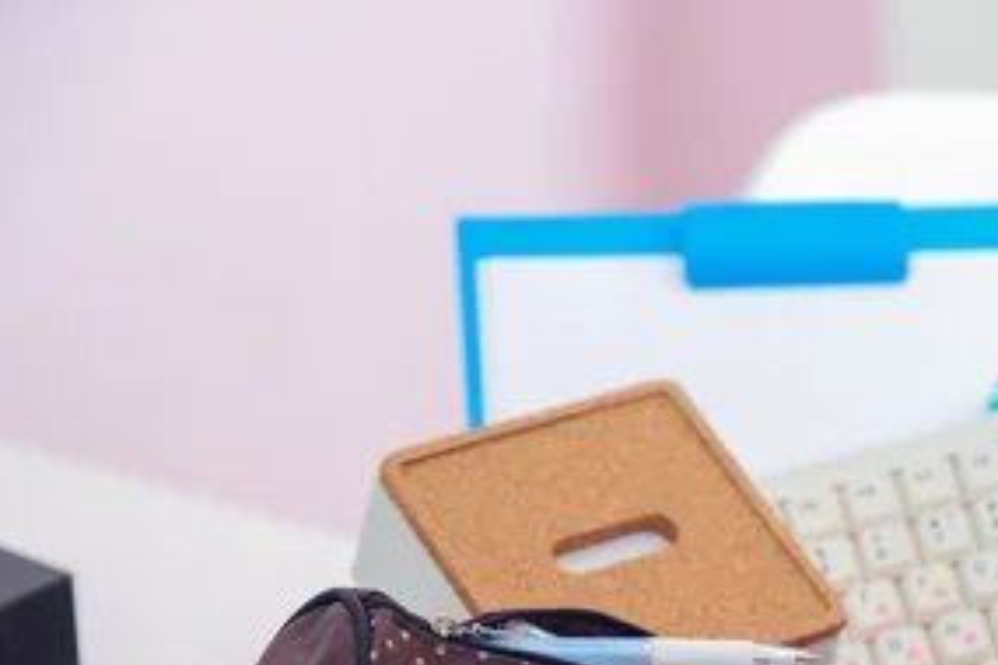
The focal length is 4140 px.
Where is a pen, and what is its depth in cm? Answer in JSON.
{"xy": [653, 652], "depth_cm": 108.4}
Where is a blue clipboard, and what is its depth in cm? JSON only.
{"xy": [782, 257], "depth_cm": 139.4}
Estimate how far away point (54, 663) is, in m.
1.221
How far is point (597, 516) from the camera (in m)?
1.176
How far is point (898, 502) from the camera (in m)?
1.247
